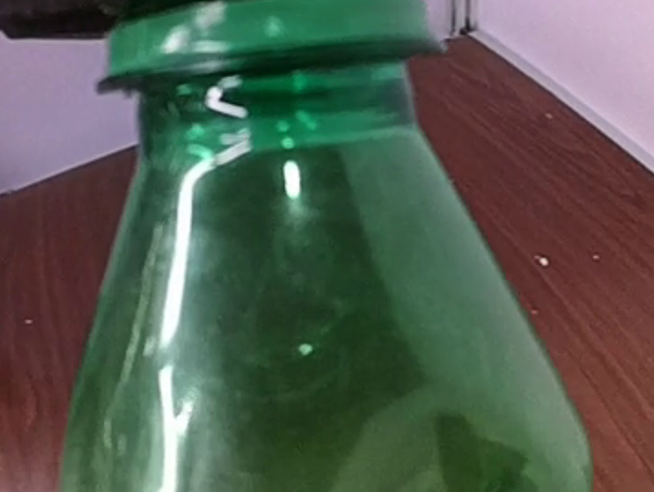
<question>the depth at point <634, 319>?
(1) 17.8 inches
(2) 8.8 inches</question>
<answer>1</answer>
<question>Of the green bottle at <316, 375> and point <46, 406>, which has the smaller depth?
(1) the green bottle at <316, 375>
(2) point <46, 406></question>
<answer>1</answer>
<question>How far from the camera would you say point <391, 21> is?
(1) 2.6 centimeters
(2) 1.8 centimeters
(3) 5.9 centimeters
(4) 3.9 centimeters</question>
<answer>3</answer>
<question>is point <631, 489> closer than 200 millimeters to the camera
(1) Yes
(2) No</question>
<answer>2</answer>
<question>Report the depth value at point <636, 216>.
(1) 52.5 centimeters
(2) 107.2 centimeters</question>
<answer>1</answer>
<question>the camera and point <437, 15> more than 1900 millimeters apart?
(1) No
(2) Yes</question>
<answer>1</answer>
